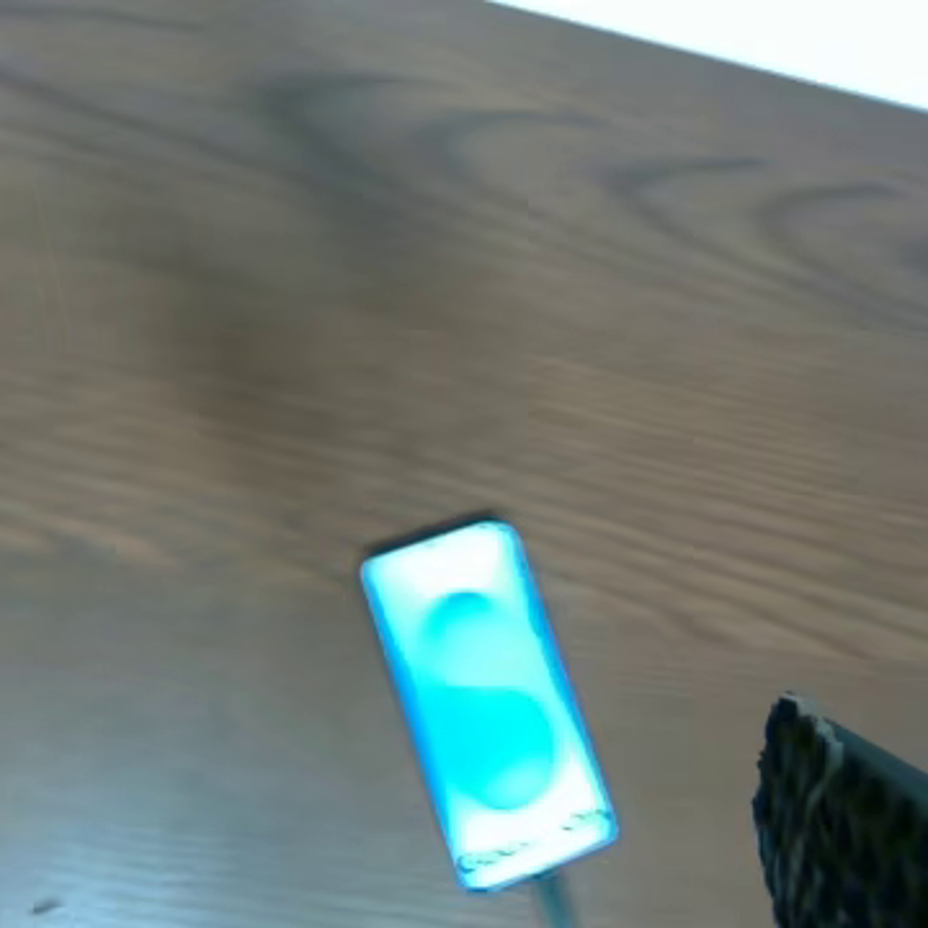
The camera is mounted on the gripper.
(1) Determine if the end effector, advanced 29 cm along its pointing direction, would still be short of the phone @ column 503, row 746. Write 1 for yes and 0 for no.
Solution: 0
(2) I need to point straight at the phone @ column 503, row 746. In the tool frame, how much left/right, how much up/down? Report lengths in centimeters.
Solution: Right by 6.1 cm / down by 21.2 cm
